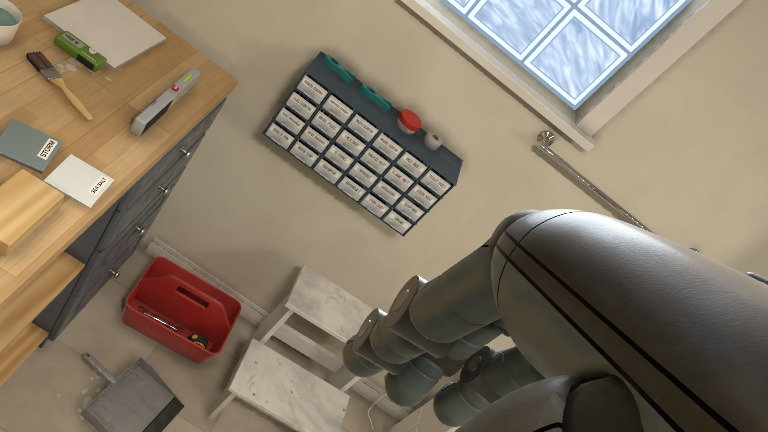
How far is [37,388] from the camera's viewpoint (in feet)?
6.160

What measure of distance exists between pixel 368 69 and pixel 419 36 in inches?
6.98

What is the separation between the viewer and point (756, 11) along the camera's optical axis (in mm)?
1481

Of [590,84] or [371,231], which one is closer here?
[590,84]

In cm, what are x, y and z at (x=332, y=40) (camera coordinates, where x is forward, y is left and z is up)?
(176.2, 14.3, 48.7)

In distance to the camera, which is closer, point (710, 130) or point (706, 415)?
point (706, 415)

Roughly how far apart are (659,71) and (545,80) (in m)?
0.298

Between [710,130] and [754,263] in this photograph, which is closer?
[710,130]

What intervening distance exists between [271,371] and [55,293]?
0.743 metres

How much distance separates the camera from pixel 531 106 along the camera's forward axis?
168.5 cm

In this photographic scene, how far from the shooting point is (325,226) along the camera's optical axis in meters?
2.139

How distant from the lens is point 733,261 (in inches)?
73.20

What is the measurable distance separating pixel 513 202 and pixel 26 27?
4.469 feet

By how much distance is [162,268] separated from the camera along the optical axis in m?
2.305

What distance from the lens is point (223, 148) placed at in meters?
2.055

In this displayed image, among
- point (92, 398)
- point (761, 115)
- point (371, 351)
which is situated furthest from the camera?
point (92, 398)

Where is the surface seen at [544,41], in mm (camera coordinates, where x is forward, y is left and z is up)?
(1706, -431, 469)

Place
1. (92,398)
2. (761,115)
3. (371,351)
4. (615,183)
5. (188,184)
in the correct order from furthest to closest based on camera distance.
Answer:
(188,184)
(92,398)
(615,183)
(761,115)
(371,351)

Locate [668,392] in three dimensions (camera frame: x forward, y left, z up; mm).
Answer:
(76, -34, -21)

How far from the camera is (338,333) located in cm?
201.4

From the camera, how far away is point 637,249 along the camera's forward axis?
0.104 m

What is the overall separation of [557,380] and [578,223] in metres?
0.039

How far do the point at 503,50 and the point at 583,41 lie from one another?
21.1 centimetres
